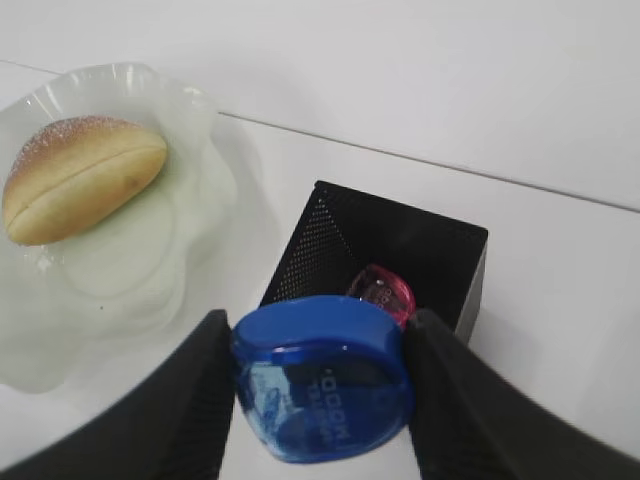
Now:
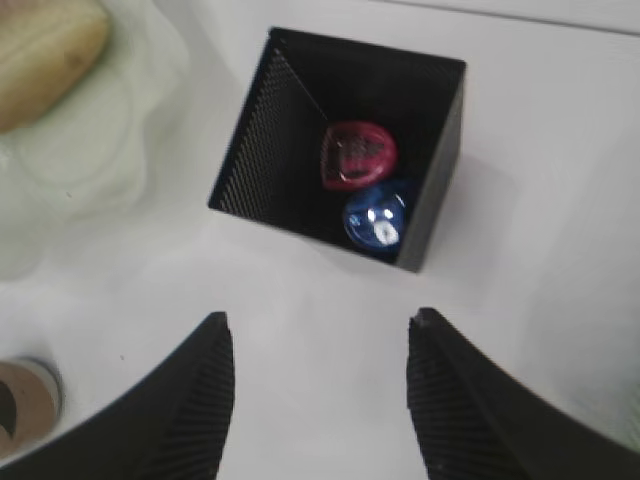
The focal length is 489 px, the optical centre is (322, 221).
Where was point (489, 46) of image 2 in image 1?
[508, 209]
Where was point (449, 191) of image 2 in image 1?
[468, 341]
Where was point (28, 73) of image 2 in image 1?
[90, 191]
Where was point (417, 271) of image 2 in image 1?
hidden
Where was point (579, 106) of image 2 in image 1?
[594, 273]
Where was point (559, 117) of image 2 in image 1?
[575, 282]
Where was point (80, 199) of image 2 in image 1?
[109, 309]
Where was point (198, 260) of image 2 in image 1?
hidden
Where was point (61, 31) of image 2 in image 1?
[127, 159]
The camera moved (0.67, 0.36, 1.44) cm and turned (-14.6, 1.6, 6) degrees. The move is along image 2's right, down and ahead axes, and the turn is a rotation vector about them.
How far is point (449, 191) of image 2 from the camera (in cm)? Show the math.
Same point in image 1: (468, 341)
Lens distortion: small
Without the rotation = (468, 341) rotated by (14.6, -1.6, -6) degrees = (455, 199)
Parallax in y = 199 - 191 = 8 px, too small to triangulate
Depth by eye: about 25.9 cm
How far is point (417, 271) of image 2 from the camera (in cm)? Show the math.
Same point in image 1: hidden, so can't triangulate
Depth by eye: about 24.8 cm
